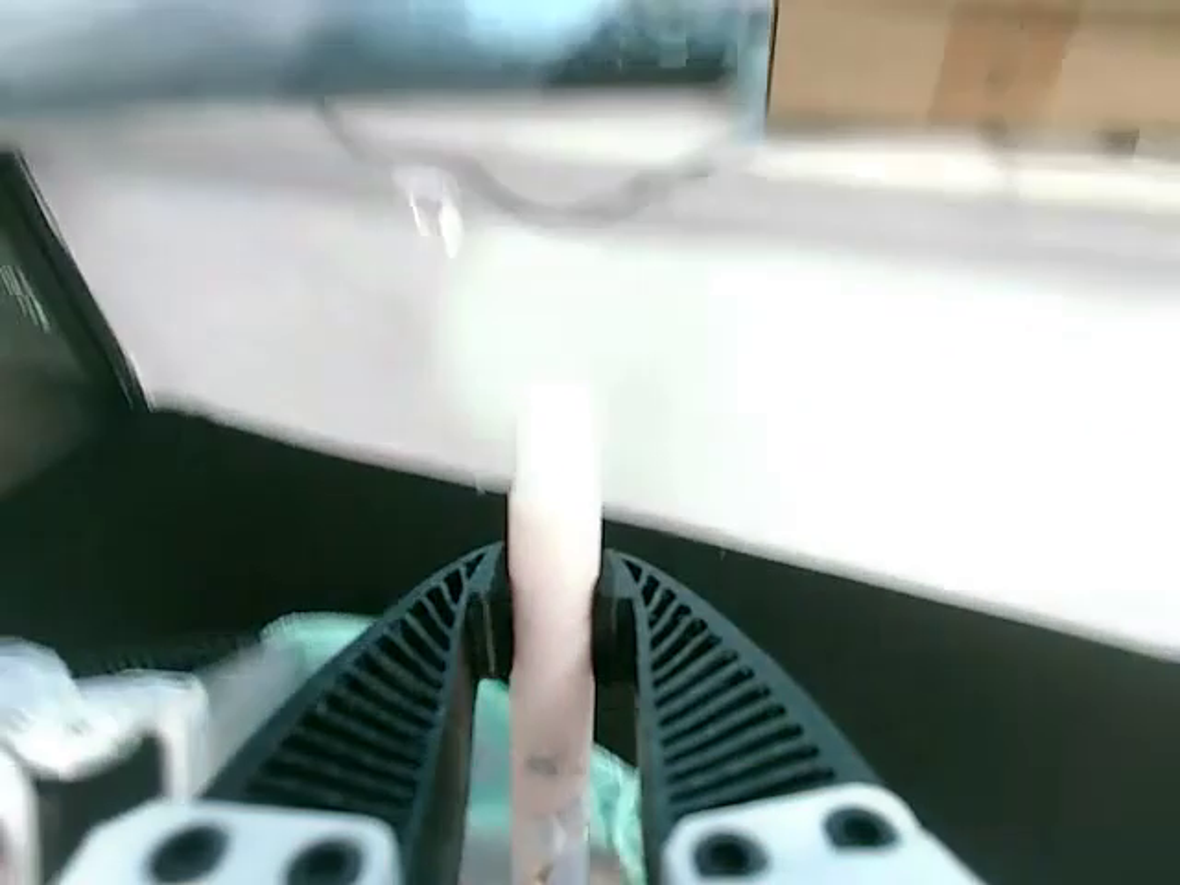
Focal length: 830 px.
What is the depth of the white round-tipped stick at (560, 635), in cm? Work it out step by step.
Physical span ≈ 1.2 cm
Edges: (515, 634), (591, 636)
Span in pixels = √((591 - 515)² + (636 - 634)²) = 76 px
Distance from the camera = focal length · physical span / span in pixels = 830 · 1.2 / 76 = 13.1 cm
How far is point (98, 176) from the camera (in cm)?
54.7
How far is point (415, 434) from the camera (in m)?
0.59
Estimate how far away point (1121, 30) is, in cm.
27.3
